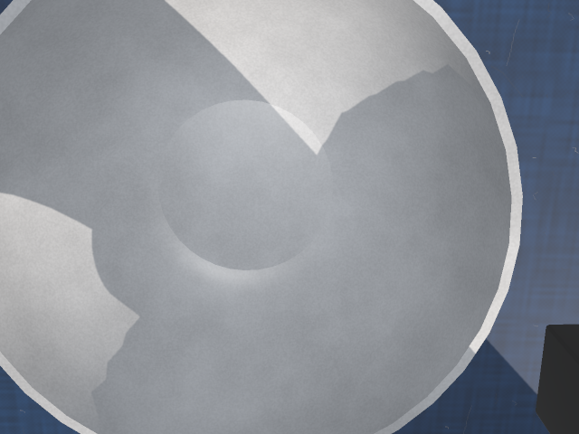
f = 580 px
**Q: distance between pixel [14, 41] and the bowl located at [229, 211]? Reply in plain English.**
Pixel [14, 41] and the bowl located at [229, 211] are 9.1 cm apart.

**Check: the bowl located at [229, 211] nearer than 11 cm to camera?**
No.

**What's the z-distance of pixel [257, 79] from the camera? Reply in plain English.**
The camera's distance to pixel [257, 79] comes out to 20.0 cm.

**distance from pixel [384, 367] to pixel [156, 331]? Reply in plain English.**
The 3D distance between pixel [384, 367] and pixel [156, 331] comes to 8.2 cm.

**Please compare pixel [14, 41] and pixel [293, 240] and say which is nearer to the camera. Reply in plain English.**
Comparing pixel [14, 41] and pixel [293, 240], the smaller distance from the camera belongs to pixel [14, 41].

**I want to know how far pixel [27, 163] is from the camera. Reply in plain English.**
The distance between the lens and pixel [27, 163] is 18.3 cm.

